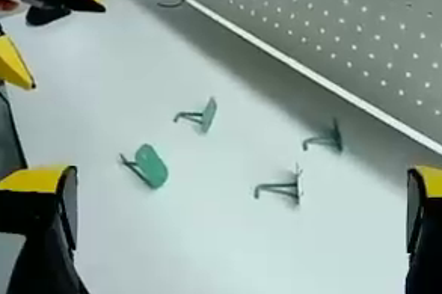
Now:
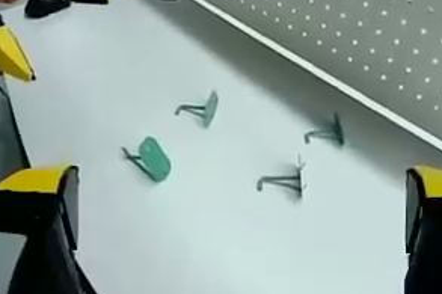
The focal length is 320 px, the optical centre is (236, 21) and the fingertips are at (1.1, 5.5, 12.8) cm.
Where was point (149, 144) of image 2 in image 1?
[146, 151]
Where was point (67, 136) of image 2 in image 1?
[66, 143]
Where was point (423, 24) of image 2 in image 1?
[422, 29]
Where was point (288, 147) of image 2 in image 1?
[286, 154]
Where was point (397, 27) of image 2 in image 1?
[396, 32]
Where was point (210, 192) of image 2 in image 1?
[206, 199]
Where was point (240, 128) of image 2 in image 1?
[238, 135]
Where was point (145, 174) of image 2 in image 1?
[142, 180]
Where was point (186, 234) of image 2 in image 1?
[181, 241]
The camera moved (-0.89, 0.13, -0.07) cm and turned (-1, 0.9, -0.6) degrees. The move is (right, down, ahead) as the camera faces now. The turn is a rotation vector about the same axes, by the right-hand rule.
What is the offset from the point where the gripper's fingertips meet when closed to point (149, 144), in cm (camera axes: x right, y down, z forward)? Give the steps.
Same point in image 1: (146, 151)
Lens distortion: too large to triangulate
Estimated depth ≈ 26.7 cm
Right of the camera ≈ -7.9 cm
Down from the camera ≈ 11.1 cm
Offset = (right, down, depth) - fingertips = (-7.9, 11.1, 26.7) - (1.1, 5.5, 12.8) = (-9.0, 5.6, 13.9) cm
Between the fingers? no
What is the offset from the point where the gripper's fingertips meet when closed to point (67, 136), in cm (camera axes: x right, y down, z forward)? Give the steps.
Same point in image 1: (66, 143)
Lens distortion: too large to triangulate
Estimated depth ≈ 29.8 cm
Right of the camera ≈ -18.5 cm
Down from the camera ≈ 12.5 cm
Offset = (right, down, depth) - fingertips = (-18.5, 12.5, 29.8) - (1.1, 5.5, 12.8) = (-19.6, 7.0, 17.0) cm
Between the fingers? no
